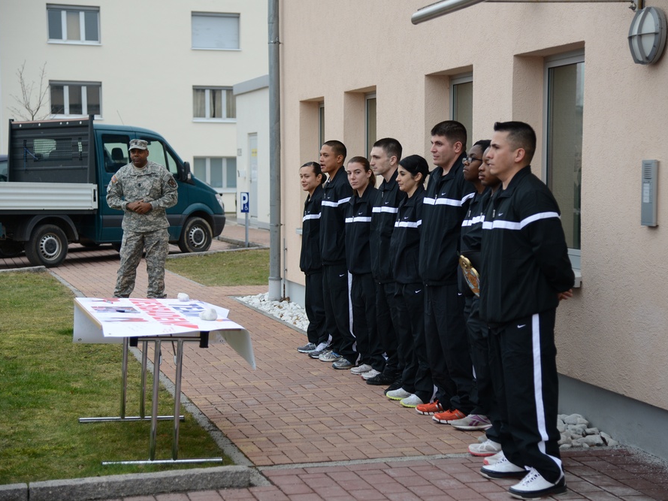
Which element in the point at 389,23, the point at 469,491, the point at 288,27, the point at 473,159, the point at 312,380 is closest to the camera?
the point at 469,491

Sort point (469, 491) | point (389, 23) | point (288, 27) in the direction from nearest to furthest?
1. point (469, 491)
2. point (389, 23)
3. point (288, 27)

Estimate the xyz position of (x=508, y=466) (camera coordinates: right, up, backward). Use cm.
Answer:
(101, -125, -542)

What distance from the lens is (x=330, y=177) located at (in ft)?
29.8

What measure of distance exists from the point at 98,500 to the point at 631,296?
3.37m

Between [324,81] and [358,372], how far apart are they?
4.77 m

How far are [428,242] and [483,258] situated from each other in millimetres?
1219

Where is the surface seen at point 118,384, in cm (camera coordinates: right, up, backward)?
(-183, -113, -799)

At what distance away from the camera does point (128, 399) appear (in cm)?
741

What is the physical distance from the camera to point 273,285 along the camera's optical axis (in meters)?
13.1

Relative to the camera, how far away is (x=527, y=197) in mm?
5211

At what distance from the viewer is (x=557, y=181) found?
7.26 metres

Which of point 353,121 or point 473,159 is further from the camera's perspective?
point 353,121

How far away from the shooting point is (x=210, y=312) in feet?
18.8

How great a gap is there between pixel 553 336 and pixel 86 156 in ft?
47.4

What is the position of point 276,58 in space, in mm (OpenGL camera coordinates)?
(-821, 2729, -13358)

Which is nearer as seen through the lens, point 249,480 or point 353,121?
point 249,480

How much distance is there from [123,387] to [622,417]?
3424 mm

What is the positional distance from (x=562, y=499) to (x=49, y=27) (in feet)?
111

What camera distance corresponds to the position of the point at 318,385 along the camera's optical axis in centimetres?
802

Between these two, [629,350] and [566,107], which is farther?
[566,107]

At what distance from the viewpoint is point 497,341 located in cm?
541

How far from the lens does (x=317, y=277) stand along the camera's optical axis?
9.32 metres
